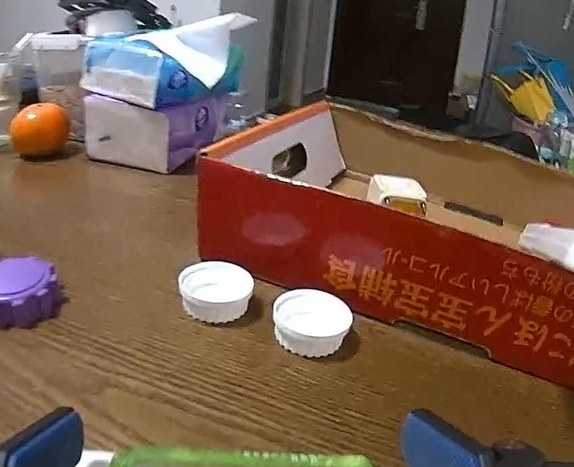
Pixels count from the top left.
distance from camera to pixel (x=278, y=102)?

Around 12.7 ft.

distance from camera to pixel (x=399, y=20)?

Around 13.9 ft.

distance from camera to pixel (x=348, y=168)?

Around 1.6 ft.

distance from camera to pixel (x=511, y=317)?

Around 0.8 ft.

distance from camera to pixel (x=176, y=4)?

Around 8.5 ft.

